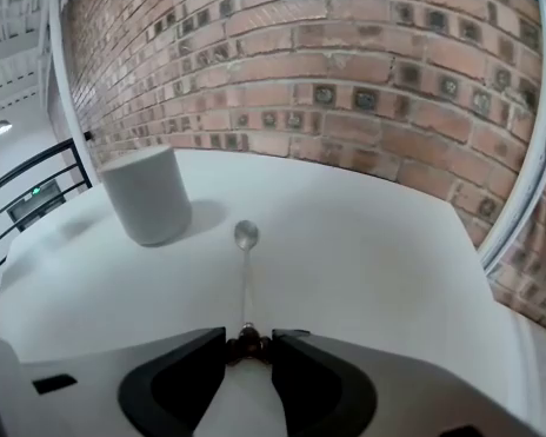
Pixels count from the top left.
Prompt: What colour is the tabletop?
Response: The tabletop is white.

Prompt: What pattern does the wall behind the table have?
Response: Rows of bricks with mortar lines

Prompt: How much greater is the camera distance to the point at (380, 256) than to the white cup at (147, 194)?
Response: 0.031 meters.

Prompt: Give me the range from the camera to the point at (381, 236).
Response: 0.201 meters.

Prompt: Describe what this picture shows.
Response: A gripper with black fingertips is at the end of a metal spoon lying on a white table, with a white cup nearby and a brick wall behind.

